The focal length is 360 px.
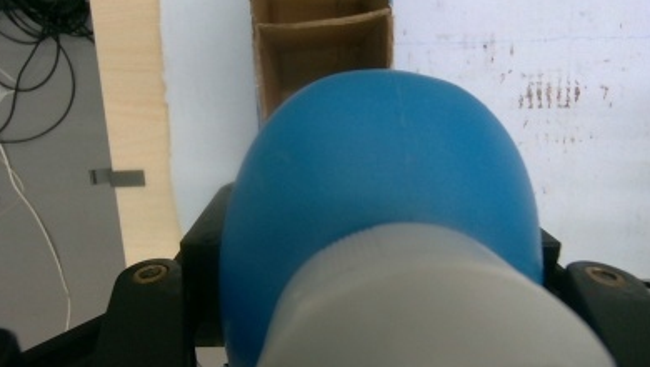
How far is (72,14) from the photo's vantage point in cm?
98.3

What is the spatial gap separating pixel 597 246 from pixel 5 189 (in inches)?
58.17

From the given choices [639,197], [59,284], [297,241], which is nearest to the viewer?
[297,241]

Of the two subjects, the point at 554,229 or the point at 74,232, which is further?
the point at 74,232

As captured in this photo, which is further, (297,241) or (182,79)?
(182,79)

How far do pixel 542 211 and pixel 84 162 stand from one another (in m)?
1.184

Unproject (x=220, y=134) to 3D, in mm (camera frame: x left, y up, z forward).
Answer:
(127, 60, 436)

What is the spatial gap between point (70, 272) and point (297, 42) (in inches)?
47.55

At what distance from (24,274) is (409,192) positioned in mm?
1487

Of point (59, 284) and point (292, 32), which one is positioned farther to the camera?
point (59, 284)

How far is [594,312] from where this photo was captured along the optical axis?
70mm

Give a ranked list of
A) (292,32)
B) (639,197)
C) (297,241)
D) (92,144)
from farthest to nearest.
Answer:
(92,144)
(639,197)
(292,32)
(297,241)

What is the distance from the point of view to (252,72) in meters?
0.422

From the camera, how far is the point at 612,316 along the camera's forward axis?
6.9 cm

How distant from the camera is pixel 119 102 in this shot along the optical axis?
1.431 feet

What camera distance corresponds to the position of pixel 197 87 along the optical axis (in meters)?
0.425

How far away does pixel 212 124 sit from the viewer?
43.4 cm

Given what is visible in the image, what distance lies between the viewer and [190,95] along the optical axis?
42.7cm

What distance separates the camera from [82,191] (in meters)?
1.093

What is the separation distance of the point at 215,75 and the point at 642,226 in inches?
22.14

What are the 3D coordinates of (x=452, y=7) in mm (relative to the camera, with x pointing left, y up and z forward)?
(-144, 199, 410)

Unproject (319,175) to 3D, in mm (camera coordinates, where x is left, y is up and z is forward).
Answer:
(1, 2, 81)

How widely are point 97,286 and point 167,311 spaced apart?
4.354 feet
